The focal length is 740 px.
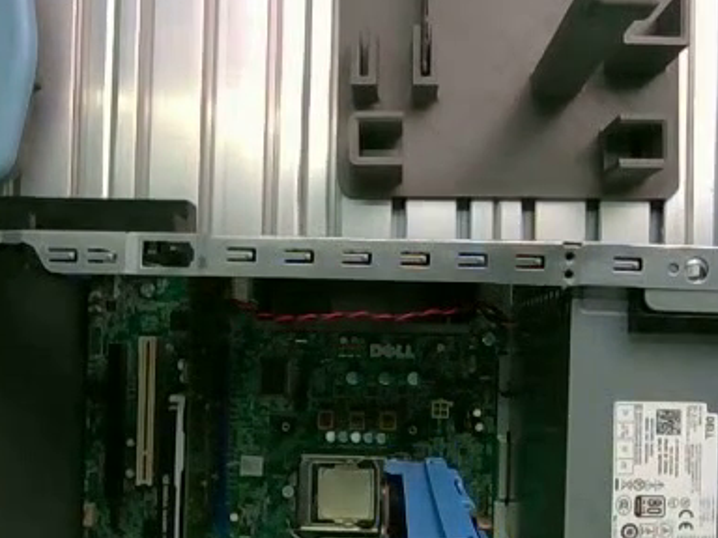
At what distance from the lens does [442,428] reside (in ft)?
1.404

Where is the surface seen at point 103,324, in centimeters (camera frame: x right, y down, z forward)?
(-15.1, 3.3, 44.3)

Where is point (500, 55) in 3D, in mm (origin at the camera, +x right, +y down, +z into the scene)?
(86, -129, 457)

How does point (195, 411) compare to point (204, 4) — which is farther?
point (204, 4)

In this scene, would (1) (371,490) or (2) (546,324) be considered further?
(1) (371,490)

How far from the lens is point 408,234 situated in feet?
1.488

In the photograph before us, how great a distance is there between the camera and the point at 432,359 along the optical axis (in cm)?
43.2

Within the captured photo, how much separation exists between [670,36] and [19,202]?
1.169ft

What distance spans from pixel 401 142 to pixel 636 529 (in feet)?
0.838

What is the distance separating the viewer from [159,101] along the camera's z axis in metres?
0.469

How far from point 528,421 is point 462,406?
2.01 inches

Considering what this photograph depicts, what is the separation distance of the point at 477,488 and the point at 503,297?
11.3 centimetres

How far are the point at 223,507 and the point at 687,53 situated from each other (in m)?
0.395

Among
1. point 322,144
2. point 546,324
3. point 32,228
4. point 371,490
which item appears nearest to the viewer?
point 32,228

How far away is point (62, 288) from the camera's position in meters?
0.398

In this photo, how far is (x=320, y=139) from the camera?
0.462 m

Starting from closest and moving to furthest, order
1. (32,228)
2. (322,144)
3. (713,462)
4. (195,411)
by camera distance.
1. (713,462)
2. (32,228)
3. (195,411)
4. (322,144)

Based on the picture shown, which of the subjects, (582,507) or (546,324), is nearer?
(582,507)

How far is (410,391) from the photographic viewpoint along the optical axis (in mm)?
431

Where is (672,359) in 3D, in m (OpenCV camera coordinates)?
(0.125, 0.036, 0.288)

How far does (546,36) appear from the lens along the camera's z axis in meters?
0.457

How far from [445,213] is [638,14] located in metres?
0.165

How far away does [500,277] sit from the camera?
282 mm
